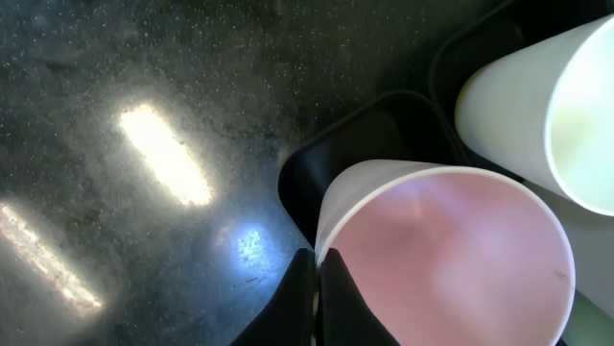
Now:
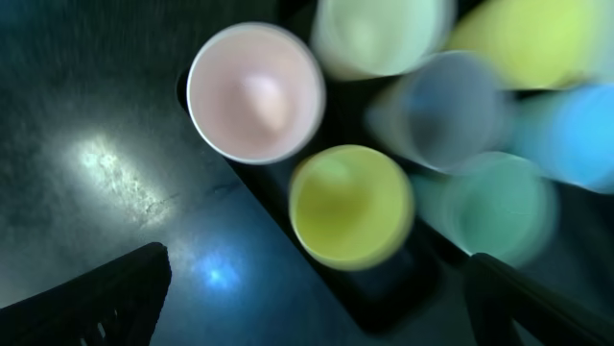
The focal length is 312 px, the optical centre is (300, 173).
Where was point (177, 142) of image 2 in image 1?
[266, 215]
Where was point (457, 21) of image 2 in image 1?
out of view
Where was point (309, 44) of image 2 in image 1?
[451, 94]
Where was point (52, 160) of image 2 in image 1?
[116, 228]
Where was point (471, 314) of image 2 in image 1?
on the gripper
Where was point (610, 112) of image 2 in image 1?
out of view
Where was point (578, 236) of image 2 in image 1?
out of view
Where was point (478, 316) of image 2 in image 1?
on the gripper
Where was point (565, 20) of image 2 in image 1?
out of view
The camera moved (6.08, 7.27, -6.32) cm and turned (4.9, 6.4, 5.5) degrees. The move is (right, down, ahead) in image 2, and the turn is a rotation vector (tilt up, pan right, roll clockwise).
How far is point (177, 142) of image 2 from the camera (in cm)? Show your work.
In image 1: (266, 215)
Lens distortion: small
Without the rotation = (266, 215) rotated by (-4.9, -6.4, -5.5) degrees = (235, 248)
Shift in y = 248 - 142 = 106 px
Pixels from centre = 248 - 173 = 75 px
Depth = (focal length · move down - pixels from centre · move ahead) / shift = (312 · 7.27 - 75 · (-6.32)) / 106 = (2268.24 - (-474)) / 106 = 2742.24 / 106 = 25.9 cm
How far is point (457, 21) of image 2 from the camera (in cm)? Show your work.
In image 1: out of view, so can't triangulate
Estimated depth ≈ 28.4 cm
